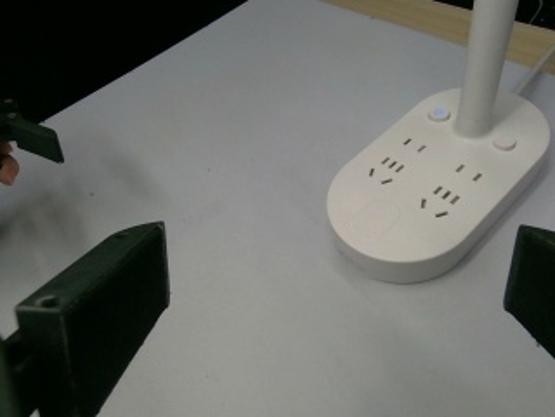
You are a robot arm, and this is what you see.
Give me the depth of the surface at [63, 266]. Report lengths in centimetres.
32.9 centimetres
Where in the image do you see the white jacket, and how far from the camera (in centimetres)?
There isn't a white jacket in this view.
Which of the two, the lit button or the surface at [240, 127], is further from the camera?
the surface at [240, 127]
Depth comparison between the surface at [255, 101] and the surface at [453, 108]: which is farther?
the surface at [255, 101]
